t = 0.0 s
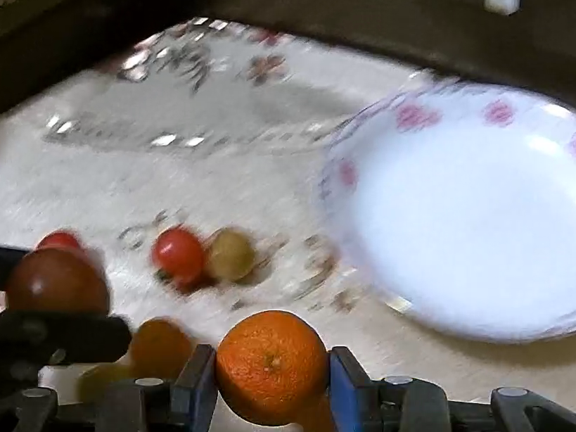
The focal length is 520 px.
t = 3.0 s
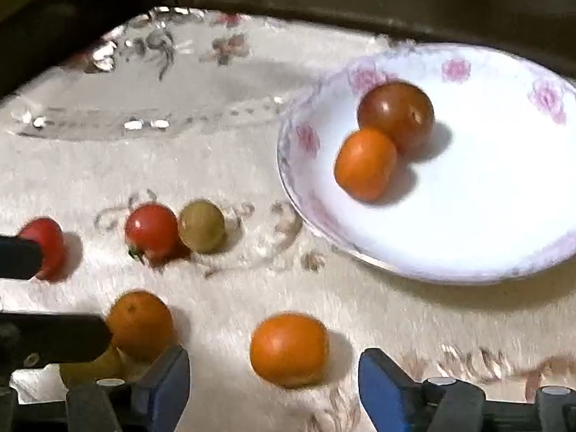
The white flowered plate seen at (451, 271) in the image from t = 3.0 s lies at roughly 21 cm from the camera.
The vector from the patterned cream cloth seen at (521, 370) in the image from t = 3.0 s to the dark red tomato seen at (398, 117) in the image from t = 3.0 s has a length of 14 cm.
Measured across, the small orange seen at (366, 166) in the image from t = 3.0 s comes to 3 cm.
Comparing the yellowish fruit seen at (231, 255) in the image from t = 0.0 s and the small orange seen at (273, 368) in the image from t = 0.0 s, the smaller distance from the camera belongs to the small orange.
